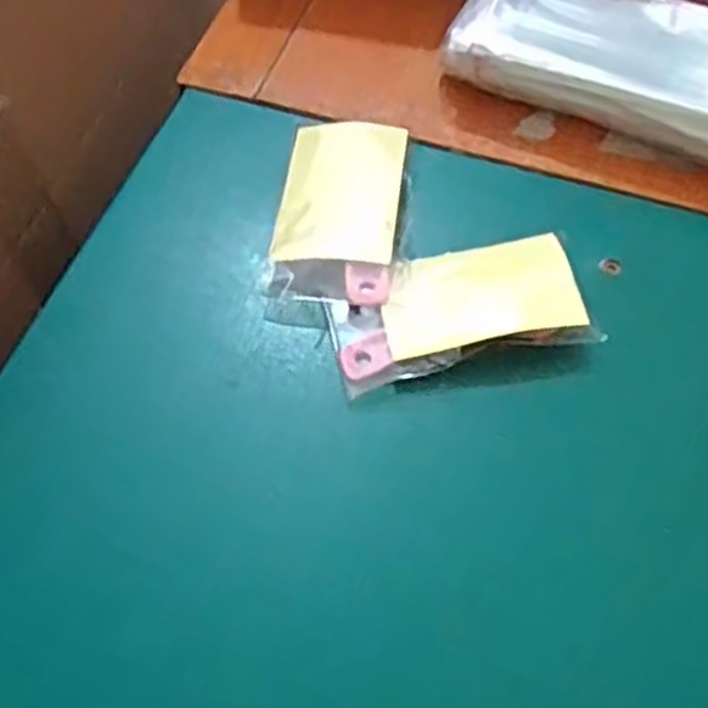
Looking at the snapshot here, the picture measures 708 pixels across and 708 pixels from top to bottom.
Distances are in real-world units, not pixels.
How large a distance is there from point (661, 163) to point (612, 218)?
4.2 cm

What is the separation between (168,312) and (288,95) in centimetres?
15.8

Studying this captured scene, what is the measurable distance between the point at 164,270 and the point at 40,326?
65 millimetres

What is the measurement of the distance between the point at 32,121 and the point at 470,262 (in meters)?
0.247

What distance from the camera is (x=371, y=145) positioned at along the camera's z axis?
1.515 feet

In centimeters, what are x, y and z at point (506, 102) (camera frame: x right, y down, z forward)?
(8.5, -13.9, 49.8)

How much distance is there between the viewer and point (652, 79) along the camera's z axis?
0.461 m

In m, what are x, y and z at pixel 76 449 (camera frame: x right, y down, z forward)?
(-0.125, 0.043, 0.396)

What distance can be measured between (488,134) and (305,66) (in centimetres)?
11.7

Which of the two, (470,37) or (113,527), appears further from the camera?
(470,37)

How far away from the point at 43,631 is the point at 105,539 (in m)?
0.045

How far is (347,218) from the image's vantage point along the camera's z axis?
0.440m

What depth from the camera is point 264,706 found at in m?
0.383

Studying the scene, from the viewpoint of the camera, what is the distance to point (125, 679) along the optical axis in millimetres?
373

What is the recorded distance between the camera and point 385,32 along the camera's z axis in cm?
53.6

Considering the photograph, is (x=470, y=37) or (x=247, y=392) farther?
(x=470, y=37)

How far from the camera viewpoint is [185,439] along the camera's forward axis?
40.8 centimetres

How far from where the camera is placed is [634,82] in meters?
0.461

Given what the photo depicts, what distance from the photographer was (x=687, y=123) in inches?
17.71

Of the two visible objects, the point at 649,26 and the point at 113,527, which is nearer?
the point at 113,527

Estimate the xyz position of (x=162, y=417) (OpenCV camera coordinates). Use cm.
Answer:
(-8.9, 3.0, 40.8)
